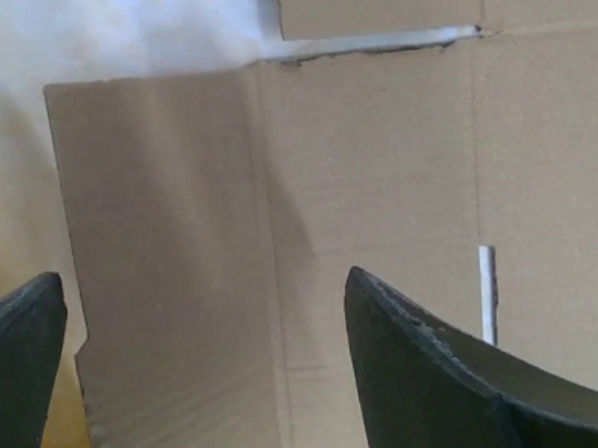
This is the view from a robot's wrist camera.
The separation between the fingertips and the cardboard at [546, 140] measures 4.2 inches.
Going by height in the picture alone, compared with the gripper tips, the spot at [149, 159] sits higher.
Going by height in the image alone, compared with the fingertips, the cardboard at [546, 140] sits higher.
